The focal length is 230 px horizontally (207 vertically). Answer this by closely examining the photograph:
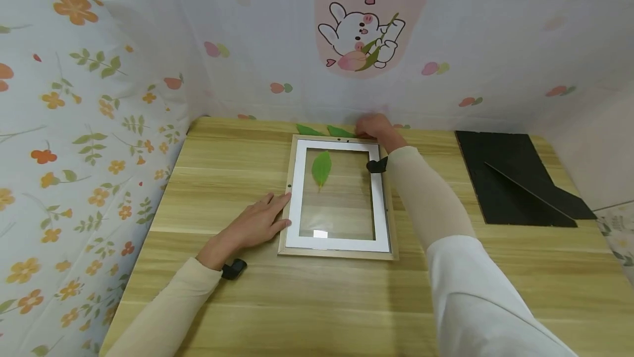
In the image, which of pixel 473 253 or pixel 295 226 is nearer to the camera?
pixel 473 253

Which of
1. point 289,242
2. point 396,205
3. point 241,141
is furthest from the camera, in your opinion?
point 241,141

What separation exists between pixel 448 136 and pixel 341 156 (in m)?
0.326

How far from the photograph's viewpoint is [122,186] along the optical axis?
434 millimetres

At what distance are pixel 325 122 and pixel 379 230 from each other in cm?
35.3

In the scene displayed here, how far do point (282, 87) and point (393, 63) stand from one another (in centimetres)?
24.0

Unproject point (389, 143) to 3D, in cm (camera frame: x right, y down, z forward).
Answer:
(16.1, -8.4, 49.4)

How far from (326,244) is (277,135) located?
0.343 m

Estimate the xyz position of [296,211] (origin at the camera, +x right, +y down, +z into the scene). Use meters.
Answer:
(-0.038, 0.077, 0.500)

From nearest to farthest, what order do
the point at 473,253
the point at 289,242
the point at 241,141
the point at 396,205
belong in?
the point at 473,253 → the point at 289,242 → the point at 396,205 → the point at 241,141

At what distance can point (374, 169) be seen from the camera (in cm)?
49.8

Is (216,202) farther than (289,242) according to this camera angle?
Yes

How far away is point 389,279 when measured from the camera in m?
0.453

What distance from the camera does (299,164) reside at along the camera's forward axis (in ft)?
1.844

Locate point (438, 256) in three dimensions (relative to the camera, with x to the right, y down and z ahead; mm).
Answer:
(161, 110, 300)

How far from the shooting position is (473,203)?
0.559 meters

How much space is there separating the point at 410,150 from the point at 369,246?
0.225m

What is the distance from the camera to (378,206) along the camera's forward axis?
517mm

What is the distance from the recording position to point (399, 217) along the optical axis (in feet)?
1.630

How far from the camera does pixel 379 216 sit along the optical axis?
506 mm

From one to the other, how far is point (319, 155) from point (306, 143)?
55mm

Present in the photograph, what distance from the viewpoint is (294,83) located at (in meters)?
0.519
